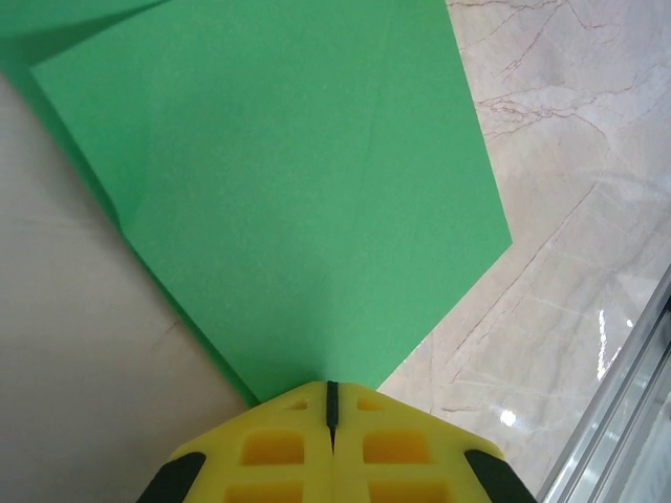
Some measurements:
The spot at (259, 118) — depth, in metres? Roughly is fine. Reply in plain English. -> About 0.08 meters from the camera.
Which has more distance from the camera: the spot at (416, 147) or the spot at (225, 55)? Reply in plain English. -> Probably the spot at (416, 147).
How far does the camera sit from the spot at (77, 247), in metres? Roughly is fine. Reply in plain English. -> 0.06 meters.
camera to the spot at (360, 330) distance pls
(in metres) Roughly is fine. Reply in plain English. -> The spot at (360, 330) sits about 0.10 meters away.
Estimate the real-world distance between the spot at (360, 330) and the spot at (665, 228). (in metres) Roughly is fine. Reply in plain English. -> Roughly 0.21 meters in a straight line.
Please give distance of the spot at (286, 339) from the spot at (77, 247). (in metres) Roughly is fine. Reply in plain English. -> They're about 0.04 meters apart.
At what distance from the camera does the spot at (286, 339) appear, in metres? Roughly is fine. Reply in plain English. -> The depth is 0.09 meters.
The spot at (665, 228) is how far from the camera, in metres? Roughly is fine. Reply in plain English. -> About 0.22 meters from the camera.
